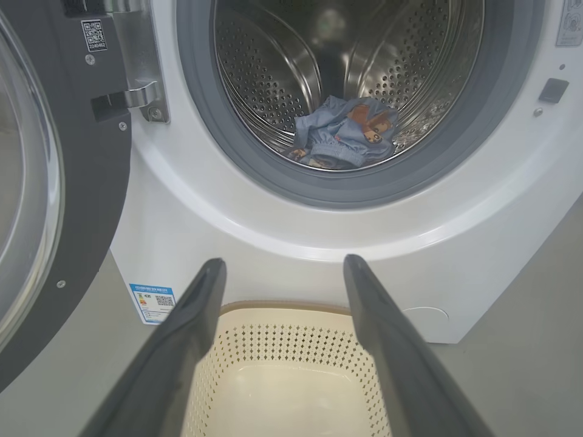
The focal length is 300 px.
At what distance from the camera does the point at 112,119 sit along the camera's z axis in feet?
0.747

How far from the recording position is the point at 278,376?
443 millimetres

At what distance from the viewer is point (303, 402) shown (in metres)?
0.420

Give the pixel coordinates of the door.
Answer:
(81, 182)

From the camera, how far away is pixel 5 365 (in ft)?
0.657

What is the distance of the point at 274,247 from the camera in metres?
0.360

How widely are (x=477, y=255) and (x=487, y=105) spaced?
0.577 feet

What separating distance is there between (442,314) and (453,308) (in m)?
0.019

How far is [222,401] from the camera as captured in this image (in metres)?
0.415

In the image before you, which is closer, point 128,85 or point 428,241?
point 128,85

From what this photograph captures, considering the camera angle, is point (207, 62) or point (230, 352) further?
point (230, 352)

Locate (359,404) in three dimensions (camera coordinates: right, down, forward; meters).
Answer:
(0.094, 0.258, 0.411)

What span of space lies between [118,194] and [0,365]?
0.144m

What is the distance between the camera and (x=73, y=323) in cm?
46.5

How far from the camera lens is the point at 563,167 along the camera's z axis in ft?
0.925

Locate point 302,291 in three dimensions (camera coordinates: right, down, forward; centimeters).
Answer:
(1.6, 10.0, 40.7)

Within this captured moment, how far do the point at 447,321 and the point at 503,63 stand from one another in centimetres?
34.5
